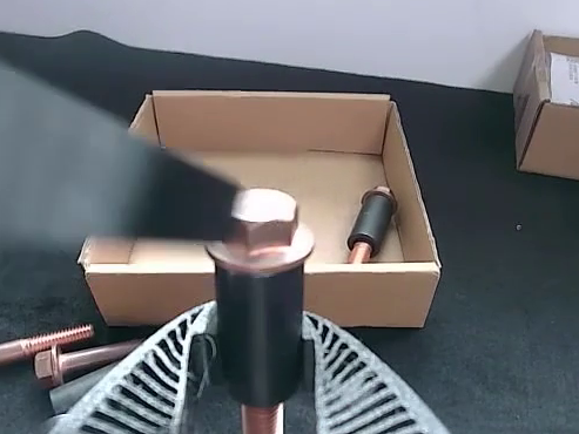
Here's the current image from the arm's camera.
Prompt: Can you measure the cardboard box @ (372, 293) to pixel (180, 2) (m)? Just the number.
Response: 0.323

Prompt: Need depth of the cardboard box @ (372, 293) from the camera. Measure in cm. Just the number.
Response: 24.3

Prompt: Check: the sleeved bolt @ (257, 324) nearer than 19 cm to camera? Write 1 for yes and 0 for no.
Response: 1

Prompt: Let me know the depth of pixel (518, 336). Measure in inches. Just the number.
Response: 10.3

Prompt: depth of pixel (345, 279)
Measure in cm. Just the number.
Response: 23.5

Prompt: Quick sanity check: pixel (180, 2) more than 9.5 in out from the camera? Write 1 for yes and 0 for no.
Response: 1

